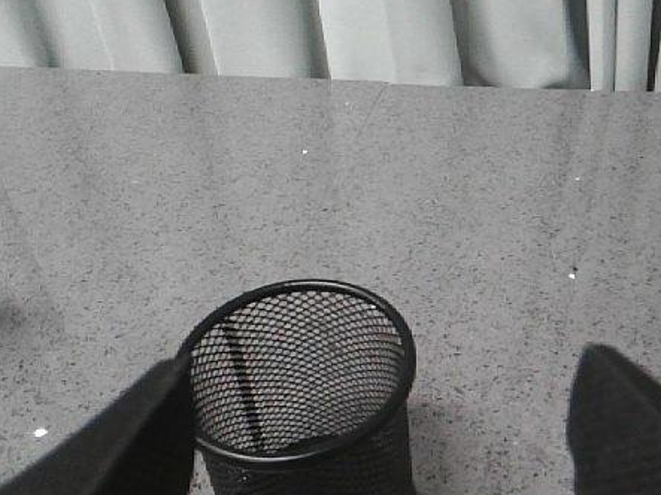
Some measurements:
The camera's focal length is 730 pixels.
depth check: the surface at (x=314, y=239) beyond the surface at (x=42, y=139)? nope
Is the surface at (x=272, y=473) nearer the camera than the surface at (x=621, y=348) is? yep
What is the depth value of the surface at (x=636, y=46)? 625mm
